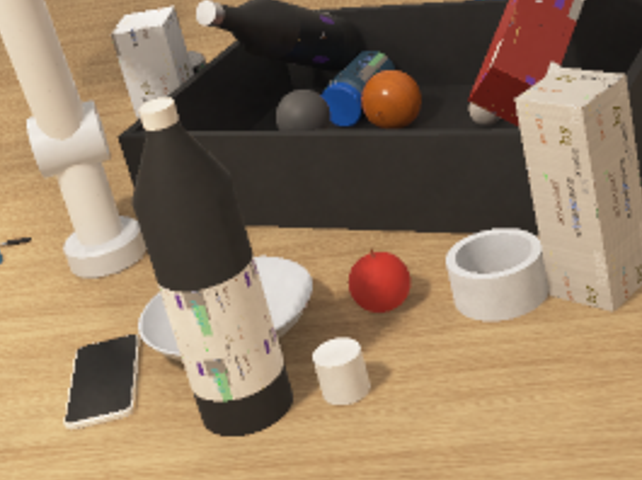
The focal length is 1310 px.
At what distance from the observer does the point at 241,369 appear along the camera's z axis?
3.810 ft

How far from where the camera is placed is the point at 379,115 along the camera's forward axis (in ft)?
5.473

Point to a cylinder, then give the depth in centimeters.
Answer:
[342,372], 118.0 centimeters

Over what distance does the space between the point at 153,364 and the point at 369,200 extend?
1.008 ft

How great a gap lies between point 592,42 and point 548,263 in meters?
0.509

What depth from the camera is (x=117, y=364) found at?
4.377ft

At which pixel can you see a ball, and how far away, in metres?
(304, 112), 1.564 metres

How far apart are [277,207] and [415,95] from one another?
26.6cm

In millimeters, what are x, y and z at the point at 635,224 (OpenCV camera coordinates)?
(295, -15, 1229)

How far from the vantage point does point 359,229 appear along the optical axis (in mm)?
1486

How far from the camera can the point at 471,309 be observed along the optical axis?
4.162ft

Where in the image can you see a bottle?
(284, 32)

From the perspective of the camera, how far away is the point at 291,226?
1530mm

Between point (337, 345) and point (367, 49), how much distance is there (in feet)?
2.354

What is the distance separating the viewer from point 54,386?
1341 millimetres

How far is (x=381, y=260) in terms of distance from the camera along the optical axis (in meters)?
1.298

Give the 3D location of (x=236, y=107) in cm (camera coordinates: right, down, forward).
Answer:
(-11.6, -18.0, 178.1)
